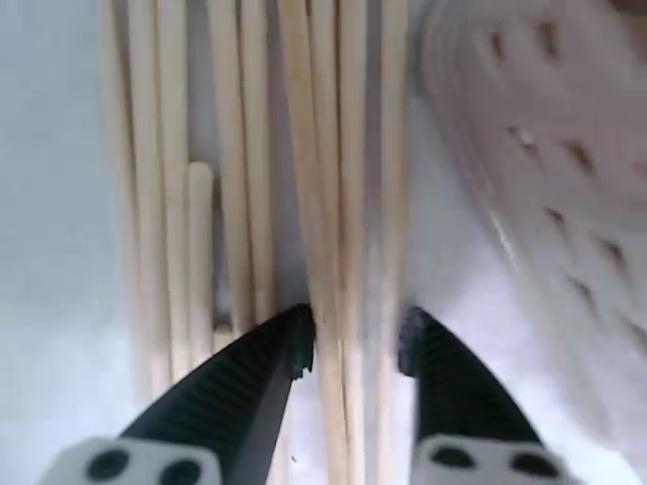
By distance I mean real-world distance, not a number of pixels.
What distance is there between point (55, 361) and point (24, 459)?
4.7cm

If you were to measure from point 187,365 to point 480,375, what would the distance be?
9.6cm

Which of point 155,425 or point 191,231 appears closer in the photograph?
point 155,425

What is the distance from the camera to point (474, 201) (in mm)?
138

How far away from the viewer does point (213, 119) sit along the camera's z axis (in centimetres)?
12.1

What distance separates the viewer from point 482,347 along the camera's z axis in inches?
6.12

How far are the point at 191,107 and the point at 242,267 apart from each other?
0.049 metres

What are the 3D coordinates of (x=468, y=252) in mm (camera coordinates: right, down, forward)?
(47, 5, 144)

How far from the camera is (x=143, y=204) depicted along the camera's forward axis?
133 millimetres

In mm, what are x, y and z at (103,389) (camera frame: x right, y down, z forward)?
(-75, 54, 162)

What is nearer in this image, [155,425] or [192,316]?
[155,425]

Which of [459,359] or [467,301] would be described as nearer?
[459,359]

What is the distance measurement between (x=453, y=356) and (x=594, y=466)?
0.120 meters

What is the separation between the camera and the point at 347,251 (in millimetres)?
129

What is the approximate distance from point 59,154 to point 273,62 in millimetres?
69

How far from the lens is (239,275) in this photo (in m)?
0.141

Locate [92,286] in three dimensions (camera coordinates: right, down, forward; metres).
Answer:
(-0.072, 0.016, 0.148)

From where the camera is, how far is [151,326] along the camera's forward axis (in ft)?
0.490

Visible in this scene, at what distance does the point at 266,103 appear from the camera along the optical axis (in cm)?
11.8

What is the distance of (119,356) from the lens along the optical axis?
0.516 ft

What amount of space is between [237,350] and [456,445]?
0.055 metres
